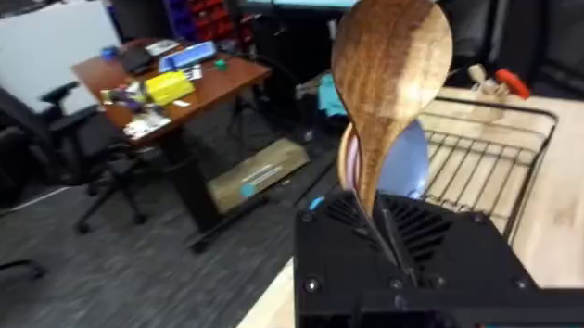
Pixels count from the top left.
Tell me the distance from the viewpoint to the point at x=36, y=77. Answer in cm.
About 242.8cm

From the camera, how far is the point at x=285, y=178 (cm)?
About 203.9cm

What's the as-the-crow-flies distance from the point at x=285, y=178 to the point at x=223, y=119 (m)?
About 1.112m

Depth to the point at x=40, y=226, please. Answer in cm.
About 222.9cm

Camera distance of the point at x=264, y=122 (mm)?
About 2660mm

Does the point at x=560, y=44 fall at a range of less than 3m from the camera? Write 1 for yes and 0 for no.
1

